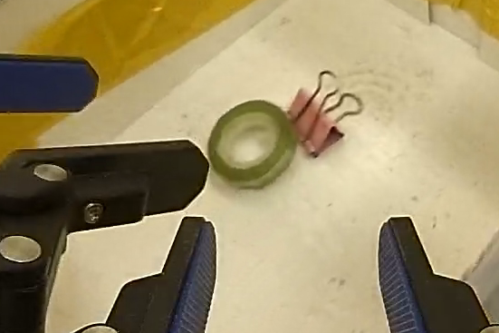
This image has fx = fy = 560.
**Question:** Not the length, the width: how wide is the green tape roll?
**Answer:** 0.047 metres.

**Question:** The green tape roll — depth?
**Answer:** 0.298 metres.

